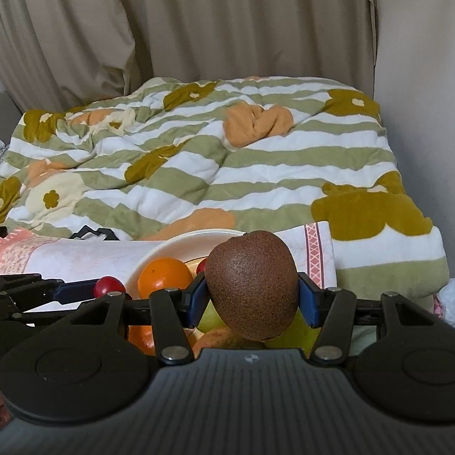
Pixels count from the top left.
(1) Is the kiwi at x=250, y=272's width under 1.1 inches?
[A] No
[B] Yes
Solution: [A] No
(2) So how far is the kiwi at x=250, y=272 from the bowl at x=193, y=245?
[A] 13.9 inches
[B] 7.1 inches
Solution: [B] 7.1 inches
